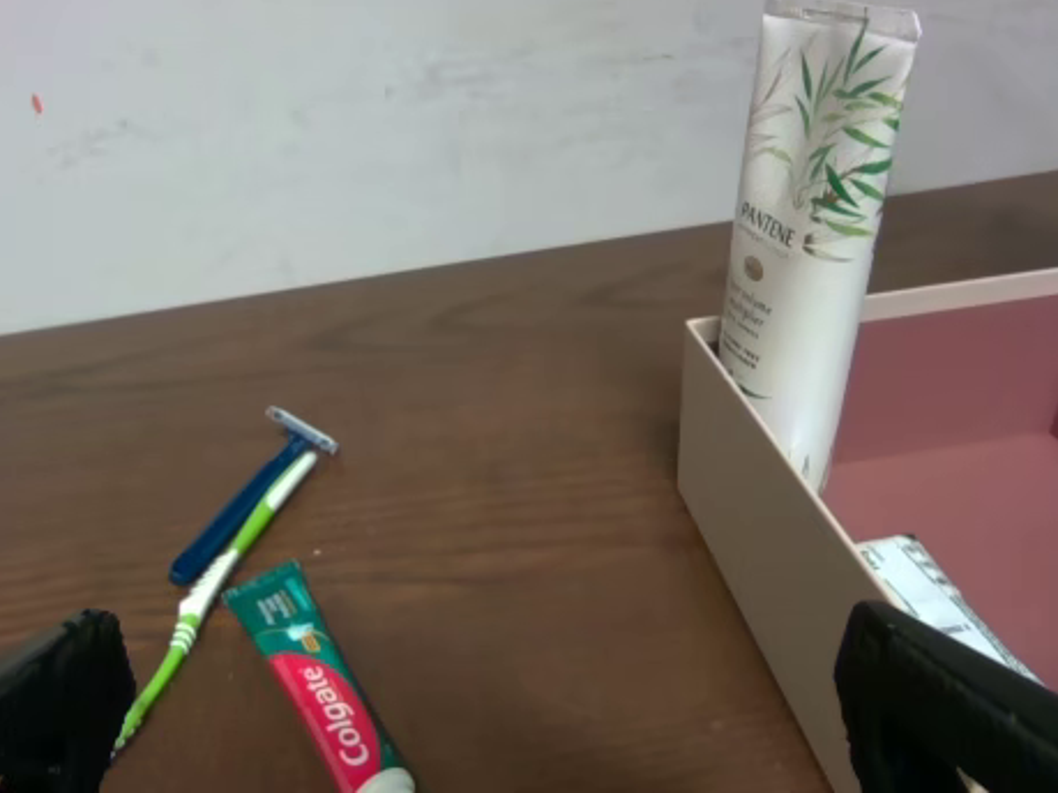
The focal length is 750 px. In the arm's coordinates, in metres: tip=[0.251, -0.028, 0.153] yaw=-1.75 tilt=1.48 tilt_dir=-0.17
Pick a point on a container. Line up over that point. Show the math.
Container: at (754, 517)
Going straight down, the gripper lands: below the picture
Error right in the picture ≈ 0.096 m
Error up in the picture ≈ 0.143 m
Picture right, in the arm's axes = (cos(yaw), sin(yaw)) = (cos(-1.75), sin(-1.75)) = (-0.178, -0.984)
Picture up, in the arm's axes = (-sin(yaw), cos(yaw)) = (0.984, -0.178)
Move = error right × picture right + error up × picture up = 0.096 × (-0.178, -0.984) + 0.143 × (0.984, -0.178) = (0.124, -0.120) m
Goal = tip + move = (0.251, -0.028) + (0.124, -0.120) = (0.375, -0.148) m
Length of the move = √(0.124² + (-0.120)²) = 0.173 m
Lined up already (within 0.02 m)? 0.173 ≥ 0.02, so no
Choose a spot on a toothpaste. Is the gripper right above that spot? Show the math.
Toothpaste: at (316, 706)
Going straight down, the gripper lands: below the picture
Error right in the picture ≈ -0.065 m
Error up in the picture ≈ 0.099 m
Picture right, in the arm's axes = (cos(yaw), sin(yaw)) = (cos(-1.75), sin(-1.75)) = (-0.178, -0.984)
Picture up, in the arm's axes = (-sin(yaw), cos(yaw)) = (0.984, -0.178)
Move = error right × picture right + error up × picture up = -0.065 × (-0.178, -0.984) + 0.099 × (0.984, -0.178) = (0.109, 0.046) m
Goal = tip + move = (0.251, -0.028) + (0.109, 0.046) = (0.360, 0.018) m
Length of the move = √(0.109² + 0.046²) = 0.118 m
Lined up (within 0.02 m)? 0.118 ≥ 0.02, so no
